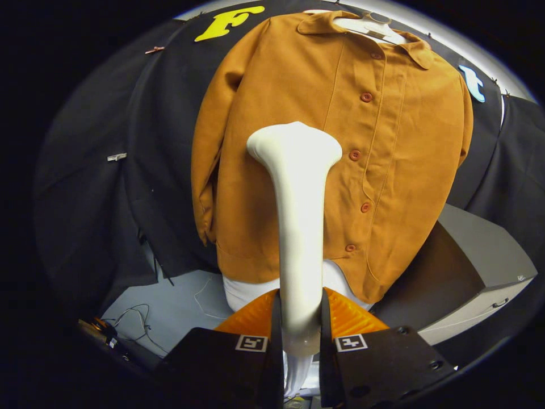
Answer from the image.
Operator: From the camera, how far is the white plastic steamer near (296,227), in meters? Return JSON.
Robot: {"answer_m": 0.126}
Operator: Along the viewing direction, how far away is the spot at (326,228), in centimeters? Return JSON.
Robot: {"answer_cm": 26.5}
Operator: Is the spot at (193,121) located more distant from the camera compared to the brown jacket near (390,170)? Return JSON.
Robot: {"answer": true}
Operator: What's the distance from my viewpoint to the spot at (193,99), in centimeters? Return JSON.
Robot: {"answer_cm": 54.4}
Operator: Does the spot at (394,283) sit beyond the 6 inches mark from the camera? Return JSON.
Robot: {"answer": true}
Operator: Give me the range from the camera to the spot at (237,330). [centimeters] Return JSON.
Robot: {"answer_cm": 7.7}
